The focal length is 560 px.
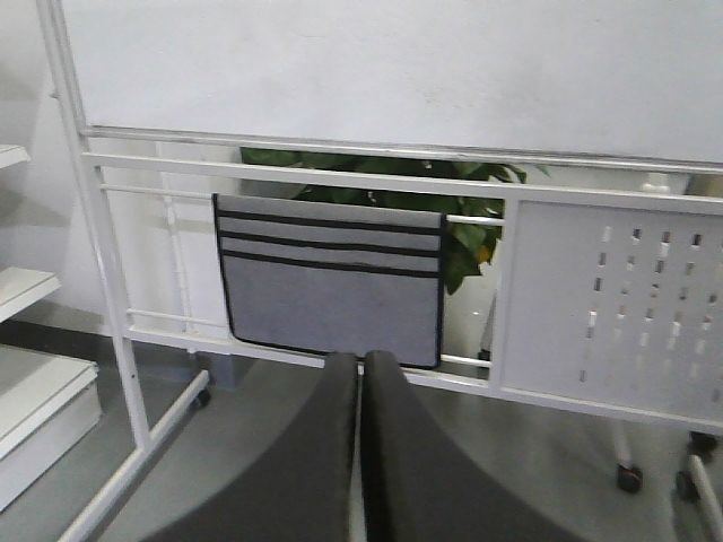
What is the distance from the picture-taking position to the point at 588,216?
820 mm

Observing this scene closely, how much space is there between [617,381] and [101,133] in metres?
0.96

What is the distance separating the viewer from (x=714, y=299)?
823 millimetres

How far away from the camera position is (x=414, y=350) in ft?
3.23

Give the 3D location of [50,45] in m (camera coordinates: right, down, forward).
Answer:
(-0.496, -0.333, 0.903)

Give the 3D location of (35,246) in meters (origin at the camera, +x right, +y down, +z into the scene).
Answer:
(-0.933, -0.018, 1.621)

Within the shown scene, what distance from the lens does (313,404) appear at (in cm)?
9.3

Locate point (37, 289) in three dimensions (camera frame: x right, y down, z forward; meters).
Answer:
(-0.743, 0.085, 1.301)

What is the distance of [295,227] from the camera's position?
3.106ft

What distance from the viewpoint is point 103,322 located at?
1.68 meters

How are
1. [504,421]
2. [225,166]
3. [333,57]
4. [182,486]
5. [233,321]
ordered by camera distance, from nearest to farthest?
[333,57]
[225,166]
[233,321]
[182,486]
[504,421]

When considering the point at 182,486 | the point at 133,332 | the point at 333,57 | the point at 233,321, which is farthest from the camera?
the point at 182,486

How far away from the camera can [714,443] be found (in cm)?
138.0

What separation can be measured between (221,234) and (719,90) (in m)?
0.78

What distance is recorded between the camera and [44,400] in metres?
1.33

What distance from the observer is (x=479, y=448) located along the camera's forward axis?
141.3 centimetres

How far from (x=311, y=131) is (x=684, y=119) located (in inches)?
20.60

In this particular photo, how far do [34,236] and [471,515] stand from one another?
1809 millimetres

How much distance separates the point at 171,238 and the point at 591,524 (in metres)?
1.19

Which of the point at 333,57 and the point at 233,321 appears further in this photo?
the point at 233,321

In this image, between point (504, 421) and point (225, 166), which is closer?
point (225, 166)

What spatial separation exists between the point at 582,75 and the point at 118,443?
1.35 meters

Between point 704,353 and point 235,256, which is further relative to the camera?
point 235,256
